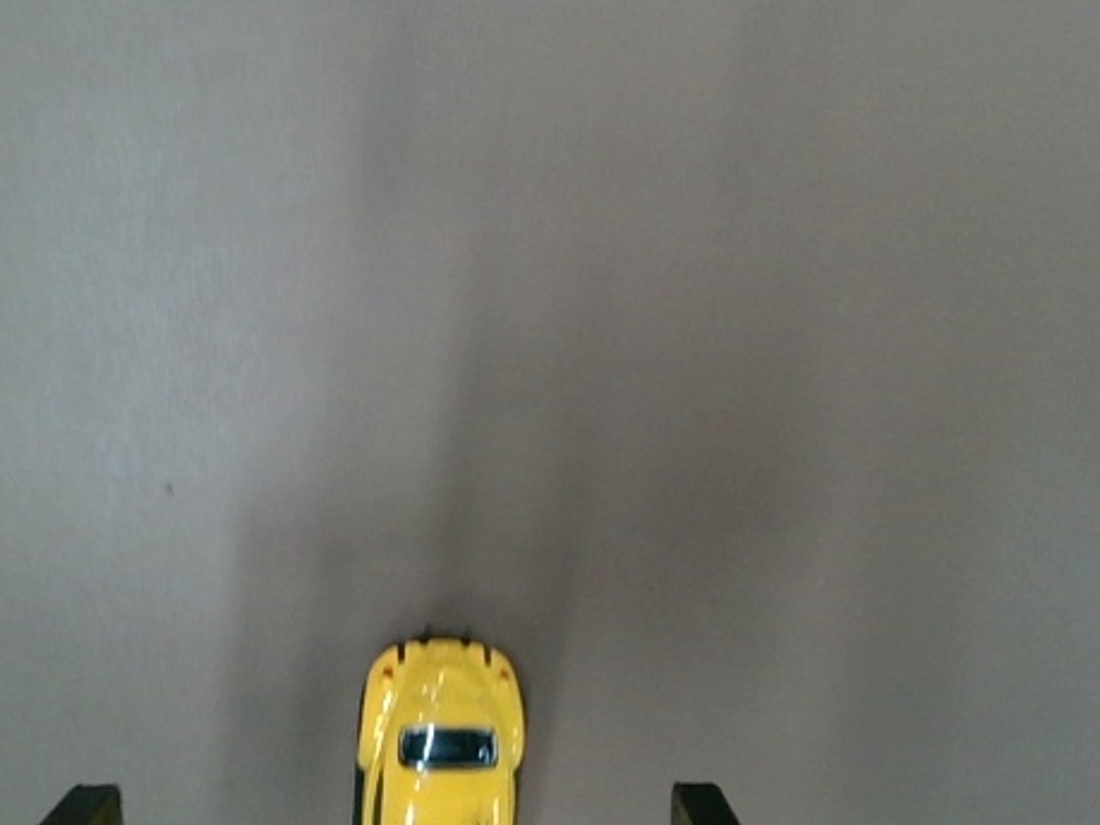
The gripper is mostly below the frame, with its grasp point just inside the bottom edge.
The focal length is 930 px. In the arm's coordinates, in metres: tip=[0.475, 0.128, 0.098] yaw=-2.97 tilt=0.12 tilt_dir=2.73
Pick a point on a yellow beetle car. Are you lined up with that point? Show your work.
Yellow beetle car: at (442, 713)
Going straight down, the gripper lands at: (386, 605)
Gap right in the picture ≈ 0.013 m
Gap up in the picture ≈ -0.023 m
Picture right, in the arm's axes = (cos(yaw), sin(yaw)) = (cos(-2.97), sin(-2.97)) = (-0.985, -0.171)
Picture up, in the arm's axes = (-sin(yaw), cos(yaw)) = (0.171, -0.985)
Move = gap right * picture right + gap up * picture up = 0.013 * (-0.985, -0.171) + (-0.023) * (0.171, -0.985) = (-0.017, 0.020) m
Target = tip + move = (0.475, 0.128) + (-0.017, 0.020) = (0.458, 0.148) m
Length of the move = sqrt((-0.017)^2 + 0.020^2) = 0.026 m
Lined up (within 0.02 m)? 0.026 >= 0.02, so no
